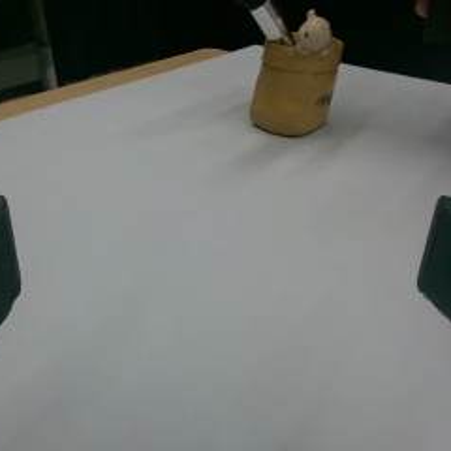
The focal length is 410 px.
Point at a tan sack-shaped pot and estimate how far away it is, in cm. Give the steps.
Position in the image: (294, 93)
Edges: (260, 75), (333, 93)
Apparent size = √((333 − 260)² + (93 − 75)²) = 75 px
Physical size ≈ 7.1 cm
Distance from the camera = focal length × physical size ÷ apparent size = 410 × 7.1 ÷ 75 = 38.8 cm
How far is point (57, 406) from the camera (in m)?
0.169
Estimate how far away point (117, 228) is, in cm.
27.0
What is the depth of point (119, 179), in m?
0.322
